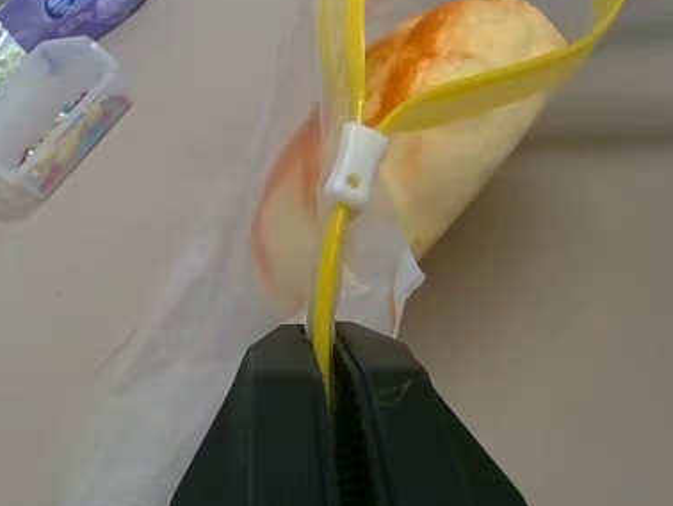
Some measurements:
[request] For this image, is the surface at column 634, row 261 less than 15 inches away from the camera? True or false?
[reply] true
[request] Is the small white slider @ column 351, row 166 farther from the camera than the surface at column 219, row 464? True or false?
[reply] true
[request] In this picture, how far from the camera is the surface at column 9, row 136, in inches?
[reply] Maybe 16.2 inches.
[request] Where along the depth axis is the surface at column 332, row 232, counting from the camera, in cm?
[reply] Maybe 9.9 centimetres.
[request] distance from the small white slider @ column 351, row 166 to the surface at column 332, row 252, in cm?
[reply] 1.2 centimetres or so.
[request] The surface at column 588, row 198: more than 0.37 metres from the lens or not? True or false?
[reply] false
